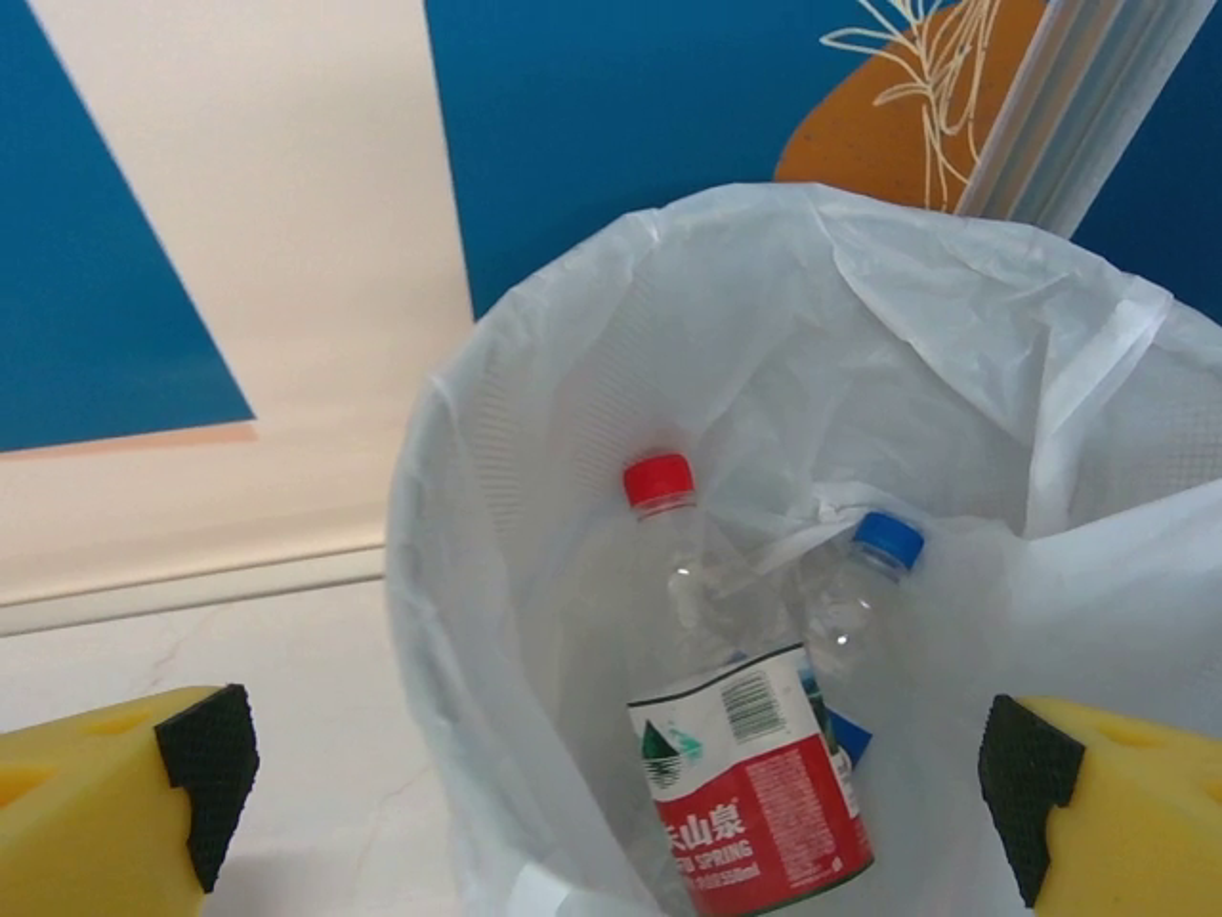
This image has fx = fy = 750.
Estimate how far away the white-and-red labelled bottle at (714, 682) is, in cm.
32.0
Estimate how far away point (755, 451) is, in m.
0.345
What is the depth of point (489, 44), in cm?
27.3
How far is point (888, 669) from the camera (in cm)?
35.9
